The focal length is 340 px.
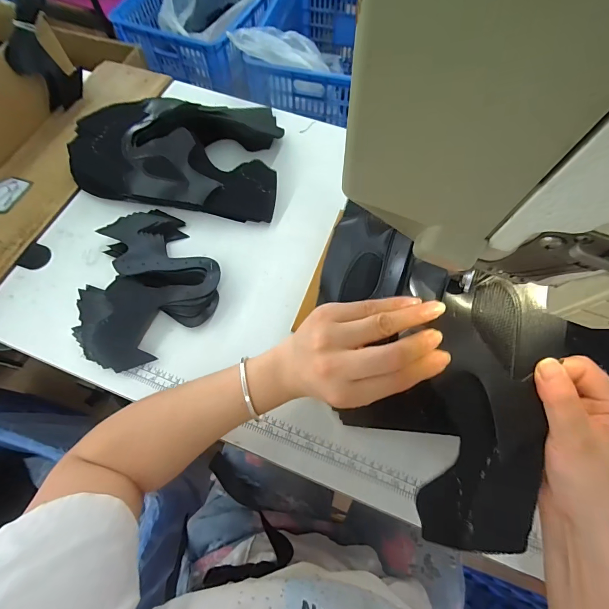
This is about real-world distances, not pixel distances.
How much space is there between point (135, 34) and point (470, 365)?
1406 millimetres

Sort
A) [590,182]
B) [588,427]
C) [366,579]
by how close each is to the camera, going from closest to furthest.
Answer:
[590,182] < [588,427] < [366,579]

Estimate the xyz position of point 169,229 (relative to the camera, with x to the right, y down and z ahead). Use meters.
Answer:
(-0.199, -0.111, 0.502)

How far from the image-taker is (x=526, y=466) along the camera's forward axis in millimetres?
248

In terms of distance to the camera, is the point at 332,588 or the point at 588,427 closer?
the point at 588,427

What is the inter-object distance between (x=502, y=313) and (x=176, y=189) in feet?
1.460

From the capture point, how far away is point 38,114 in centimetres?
58.5

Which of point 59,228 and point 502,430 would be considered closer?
point 502,430

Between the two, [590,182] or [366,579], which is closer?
[590,182]

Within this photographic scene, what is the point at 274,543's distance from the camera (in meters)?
0.437

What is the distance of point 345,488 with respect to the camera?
0.385 metres

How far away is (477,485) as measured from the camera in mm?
252

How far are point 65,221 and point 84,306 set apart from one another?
0.152 metres

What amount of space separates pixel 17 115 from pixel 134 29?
0.770m

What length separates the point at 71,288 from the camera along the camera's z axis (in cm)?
47.0

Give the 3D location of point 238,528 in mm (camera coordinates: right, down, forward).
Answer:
(-99, 335, 513)

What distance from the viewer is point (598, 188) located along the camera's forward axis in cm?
9.7

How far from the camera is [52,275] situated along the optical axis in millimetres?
478

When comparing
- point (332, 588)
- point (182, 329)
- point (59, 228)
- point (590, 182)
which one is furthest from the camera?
point (59, 228)

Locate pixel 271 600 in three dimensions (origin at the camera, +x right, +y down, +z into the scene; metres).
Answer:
(-0.024, 0.217, 0.250)

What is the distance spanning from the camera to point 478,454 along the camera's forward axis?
9.93 inches

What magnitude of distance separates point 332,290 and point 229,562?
39.4 cm

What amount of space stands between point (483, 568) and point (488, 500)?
113.8 cm
